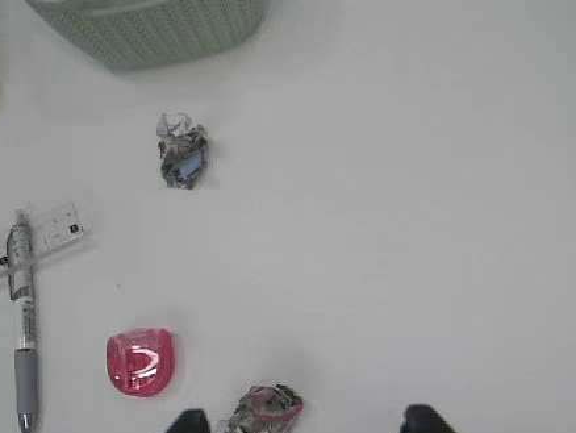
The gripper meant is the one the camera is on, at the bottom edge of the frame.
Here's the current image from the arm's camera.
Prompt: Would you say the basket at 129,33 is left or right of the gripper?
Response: left

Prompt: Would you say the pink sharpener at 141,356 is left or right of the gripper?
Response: left

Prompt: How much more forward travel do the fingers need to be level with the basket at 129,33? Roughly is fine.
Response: 13 in

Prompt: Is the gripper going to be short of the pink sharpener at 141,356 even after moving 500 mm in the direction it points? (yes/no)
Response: no

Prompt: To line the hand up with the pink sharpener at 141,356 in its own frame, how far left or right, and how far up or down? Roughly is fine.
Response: 4 in left / 5 in down

